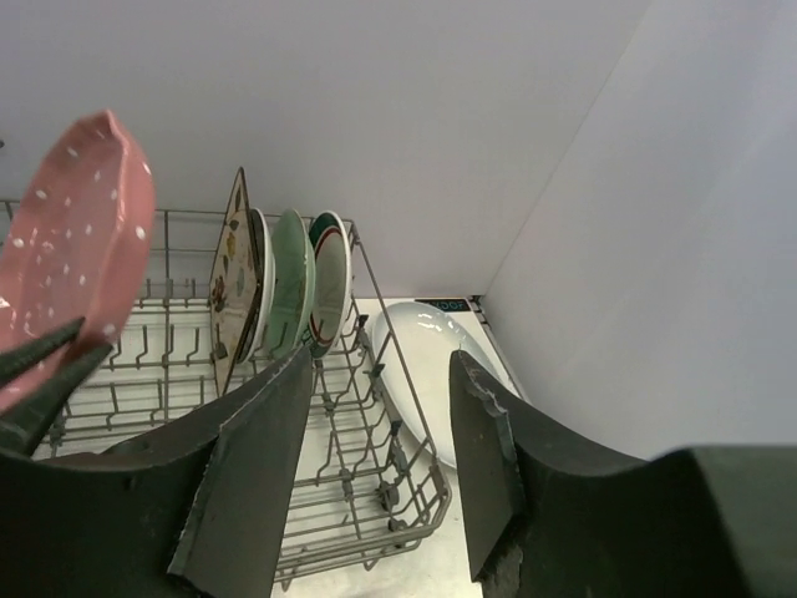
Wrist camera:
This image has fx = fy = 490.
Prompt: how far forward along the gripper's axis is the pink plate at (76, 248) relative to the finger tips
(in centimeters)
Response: 14 cm

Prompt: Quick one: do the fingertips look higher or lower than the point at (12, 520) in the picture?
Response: higher

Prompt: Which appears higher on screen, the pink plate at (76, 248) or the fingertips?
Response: the pink plate at (76, 248)

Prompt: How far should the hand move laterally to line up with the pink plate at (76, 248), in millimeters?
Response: 200 mm to the left

